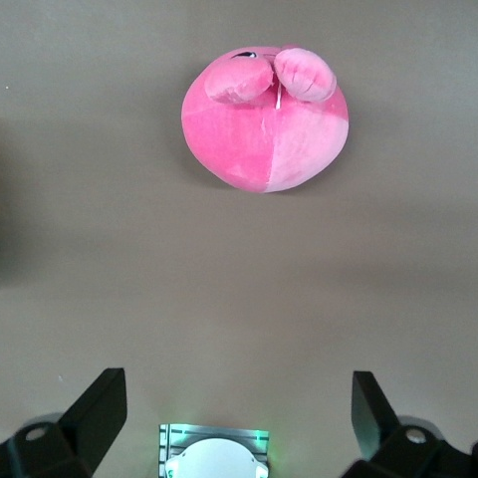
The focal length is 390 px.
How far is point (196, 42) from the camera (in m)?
0.471
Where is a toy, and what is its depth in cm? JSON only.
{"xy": [264, 110], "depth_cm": 36.0}
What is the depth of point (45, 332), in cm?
60.9
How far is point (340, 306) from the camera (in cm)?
60.2
